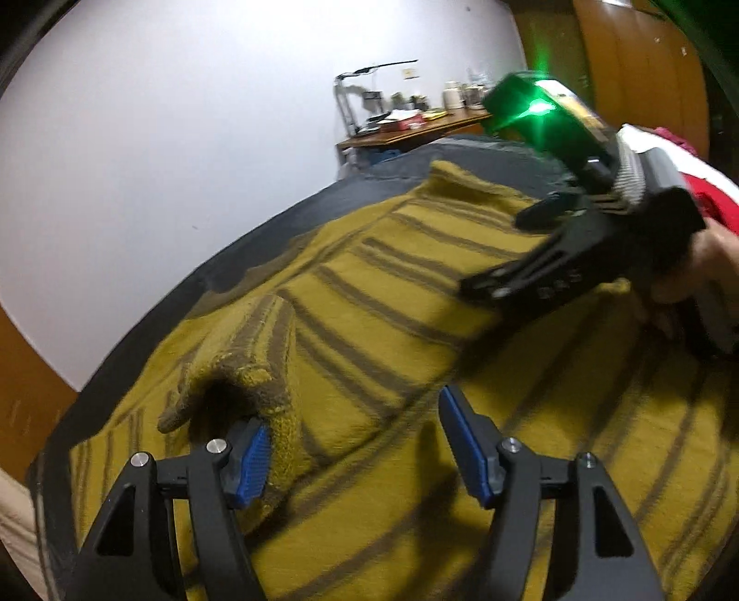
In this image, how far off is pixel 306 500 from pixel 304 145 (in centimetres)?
173.8

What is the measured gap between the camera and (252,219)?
1477 millimetres

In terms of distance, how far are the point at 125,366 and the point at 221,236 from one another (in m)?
1.29

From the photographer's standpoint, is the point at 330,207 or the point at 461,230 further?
the point at 330,207

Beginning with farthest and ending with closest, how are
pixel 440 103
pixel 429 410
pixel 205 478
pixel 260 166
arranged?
pixel 440 103, pixel 260 166, pixel 429 410, pixel 205 478

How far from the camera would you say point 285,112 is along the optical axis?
1.26 m

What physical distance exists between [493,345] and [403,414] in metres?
0.07

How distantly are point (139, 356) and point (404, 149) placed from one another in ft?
5.06

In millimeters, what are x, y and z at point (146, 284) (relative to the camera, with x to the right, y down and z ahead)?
(-1191, -177, 1237)

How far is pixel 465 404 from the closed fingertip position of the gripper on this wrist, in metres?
0.05

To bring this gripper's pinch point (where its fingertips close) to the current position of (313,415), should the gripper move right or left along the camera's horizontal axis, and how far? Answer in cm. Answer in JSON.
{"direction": "left", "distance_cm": 2.8}

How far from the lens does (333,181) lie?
165.8 cm

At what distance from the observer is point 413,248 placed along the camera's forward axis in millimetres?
233

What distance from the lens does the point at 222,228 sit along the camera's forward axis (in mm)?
1391

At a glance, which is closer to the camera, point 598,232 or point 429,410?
point 598,232

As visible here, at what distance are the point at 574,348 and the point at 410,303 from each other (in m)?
0.12

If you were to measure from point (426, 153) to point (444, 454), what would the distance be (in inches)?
22.44

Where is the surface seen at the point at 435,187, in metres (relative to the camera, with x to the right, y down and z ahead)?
(0.076, -0.133, 0.268)

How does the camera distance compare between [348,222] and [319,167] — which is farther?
[319,167]

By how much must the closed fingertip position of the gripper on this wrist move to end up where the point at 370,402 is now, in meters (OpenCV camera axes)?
(0.005, 0.012, 0.020)

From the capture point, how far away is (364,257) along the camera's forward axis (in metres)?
0.25

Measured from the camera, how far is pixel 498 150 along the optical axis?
16.96 inches

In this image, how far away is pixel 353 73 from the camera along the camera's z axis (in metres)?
1.28

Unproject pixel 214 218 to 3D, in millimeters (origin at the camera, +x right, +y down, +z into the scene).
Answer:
(-807, -531, 1337)

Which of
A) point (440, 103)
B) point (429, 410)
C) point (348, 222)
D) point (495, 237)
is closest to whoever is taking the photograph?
point (429, 410)

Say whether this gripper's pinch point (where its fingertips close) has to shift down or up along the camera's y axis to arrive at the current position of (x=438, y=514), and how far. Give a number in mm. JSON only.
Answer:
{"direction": "down", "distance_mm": 55}

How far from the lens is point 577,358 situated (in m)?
0.13
